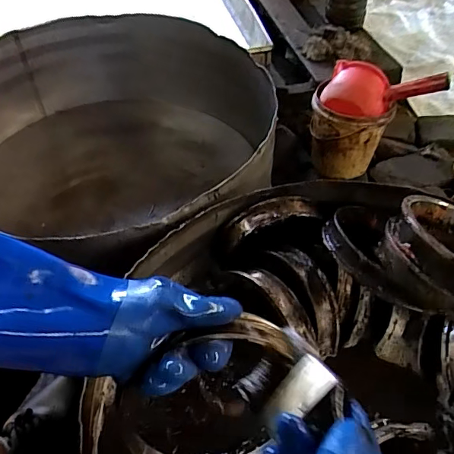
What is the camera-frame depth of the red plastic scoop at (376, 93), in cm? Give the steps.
Edges: (332, 73), (449, 88)
Real span across the line of sight ≈ 24.5 cm
Span in pixels = √((449 - 332)² + (88 - 73)²) = 118 px
Focal length ≈ 460 px
Depth = focal length × real span / span in pixels = 460 × 24.5 / 118 = 95.5 cm
